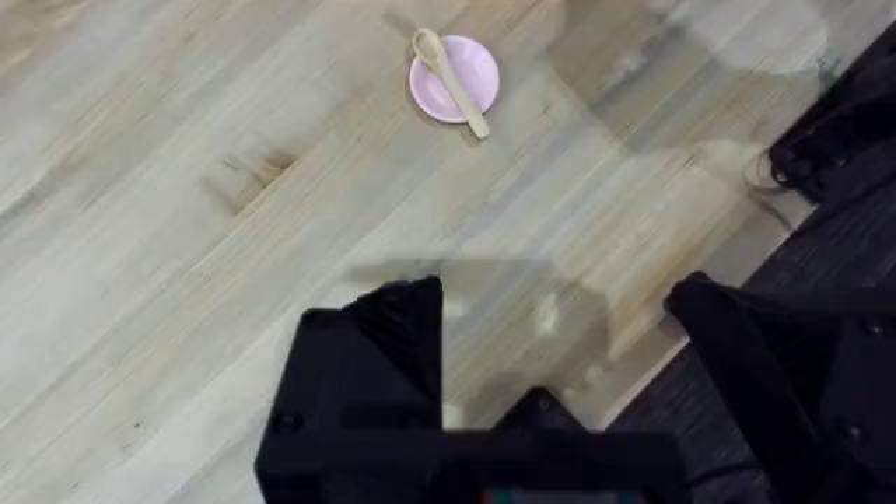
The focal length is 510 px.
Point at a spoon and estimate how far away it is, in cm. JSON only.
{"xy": [424, 41], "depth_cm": 45.3}
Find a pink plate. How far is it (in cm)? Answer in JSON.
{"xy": [473, 65], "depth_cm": 45.5}
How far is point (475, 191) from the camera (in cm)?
45.4
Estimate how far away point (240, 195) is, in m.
0.443
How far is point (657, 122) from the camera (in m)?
0.468
